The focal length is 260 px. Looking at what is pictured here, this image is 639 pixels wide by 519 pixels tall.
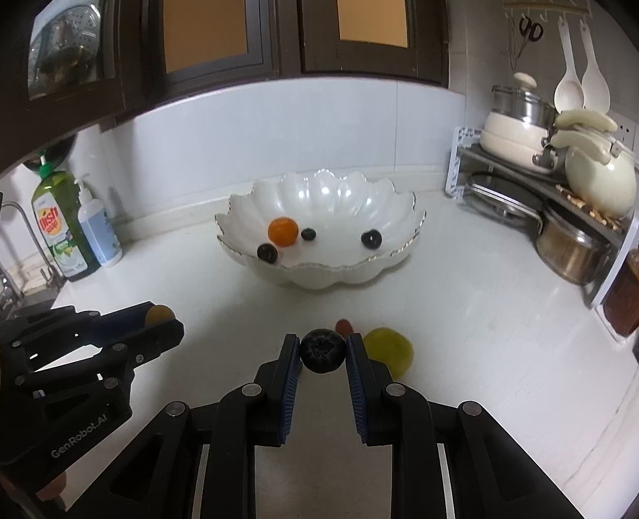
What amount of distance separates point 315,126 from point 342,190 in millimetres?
136

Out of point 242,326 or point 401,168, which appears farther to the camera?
point 401,168

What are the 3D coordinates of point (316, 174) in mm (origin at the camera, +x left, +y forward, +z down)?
(5, 456, -156)

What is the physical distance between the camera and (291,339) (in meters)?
0.11

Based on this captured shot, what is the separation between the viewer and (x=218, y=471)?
0.04 meters

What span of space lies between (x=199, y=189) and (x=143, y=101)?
0.23m

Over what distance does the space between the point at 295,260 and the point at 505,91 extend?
1.567 feet

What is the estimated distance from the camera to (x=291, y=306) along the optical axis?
291 millimetres

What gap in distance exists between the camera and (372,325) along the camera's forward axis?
26.3cm

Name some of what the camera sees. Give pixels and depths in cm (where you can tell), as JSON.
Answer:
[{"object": "green-yellow lime-like fruit", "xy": [392, 350], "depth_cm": 18.9}, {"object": "kettle", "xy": [602, 182]}, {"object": "white scalloped bowl", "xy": [323, 194], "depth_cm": 45.0}, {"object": "dark blueberry", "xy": [322, 351], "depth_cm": 11.3}]

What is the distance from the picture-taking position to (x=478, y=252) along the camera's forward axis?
1.171 ft

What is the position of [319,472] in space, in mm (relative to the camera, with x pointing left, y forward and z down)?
(1, 145, 160)

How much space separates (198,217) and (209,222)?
25 millimetres

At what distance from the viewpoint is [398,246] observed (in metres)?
0.32

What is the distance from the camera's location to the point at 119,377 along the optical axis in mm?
77

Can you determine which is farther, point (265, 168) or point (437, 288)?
point (265, 168)

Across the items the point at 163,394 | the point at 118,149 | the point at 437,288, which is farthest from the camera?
the point at 118,149

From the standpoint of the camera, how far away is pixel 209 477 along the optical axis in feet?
0.12
